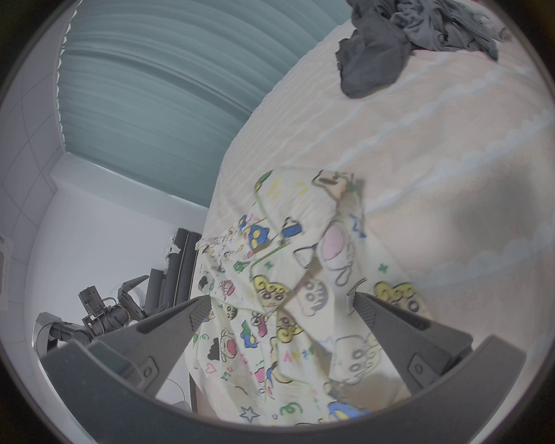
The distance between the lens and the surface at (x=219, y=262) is 38 cm.
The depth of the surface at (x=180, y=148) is 136 cm.
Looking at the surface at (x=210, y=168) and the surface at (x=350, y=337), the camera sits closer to the surface at (x=350, y=337).
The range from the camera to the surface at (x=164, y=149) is 134 cm.
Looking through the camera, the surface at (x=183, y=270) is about 176 cm away.
